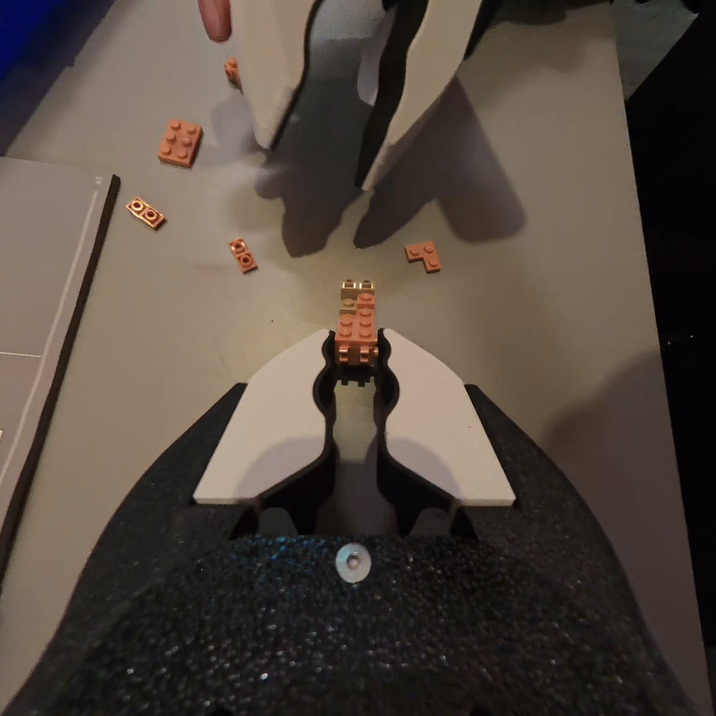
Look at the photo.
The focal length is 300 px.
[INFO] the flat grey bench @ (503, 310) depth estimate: 16.2cm
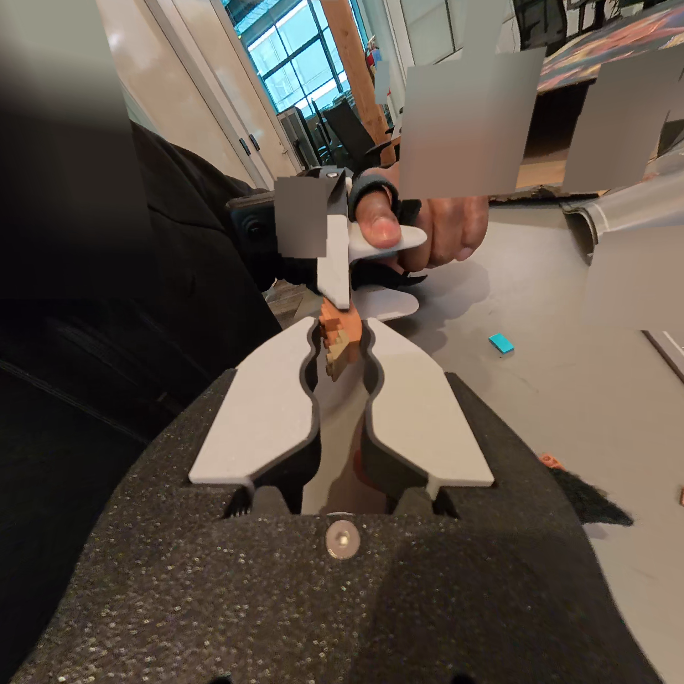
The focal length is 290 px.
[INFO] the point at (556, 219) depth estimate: 27.8cm
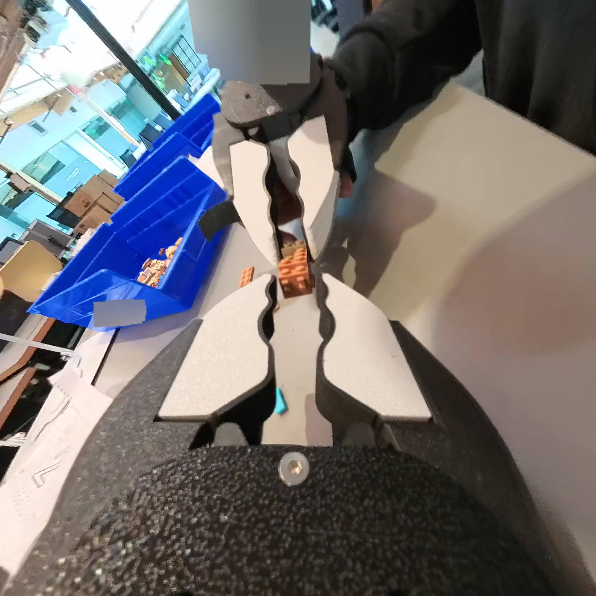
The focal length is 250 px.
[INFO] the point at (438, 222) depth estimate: 18.1cm
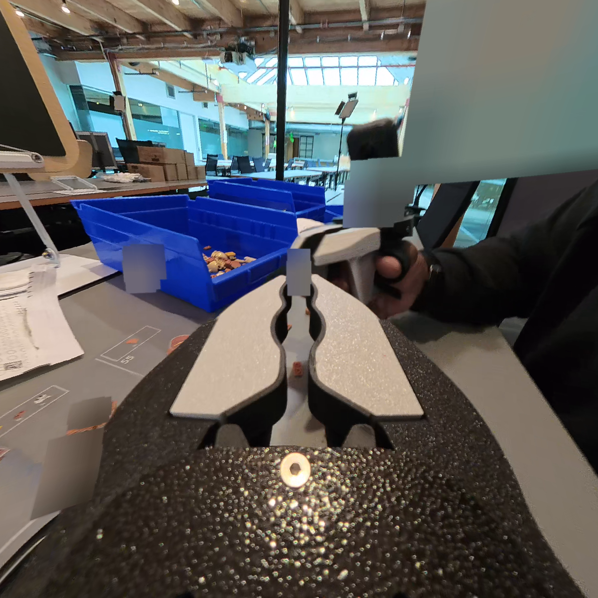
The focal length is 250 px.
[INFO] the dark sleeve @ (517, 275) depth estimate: 32.8cm
